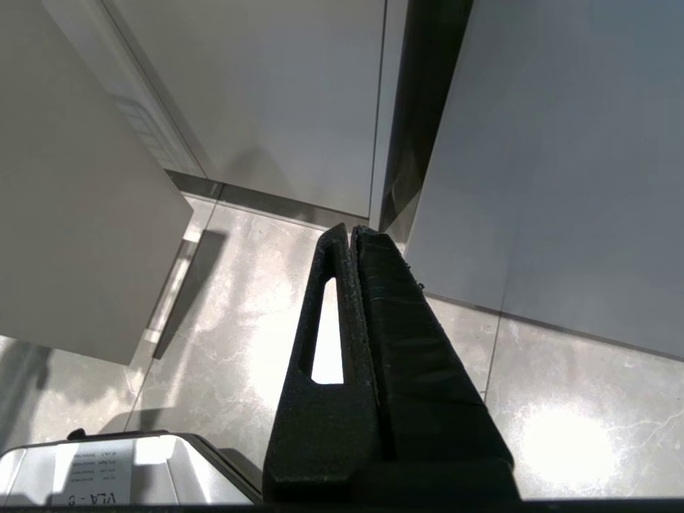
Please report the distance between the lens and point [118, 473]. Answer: 56.7 centimetres
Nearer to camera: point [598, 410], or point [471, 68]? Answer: point [471, 68]
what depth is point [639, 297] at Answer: 59.6 centimetres
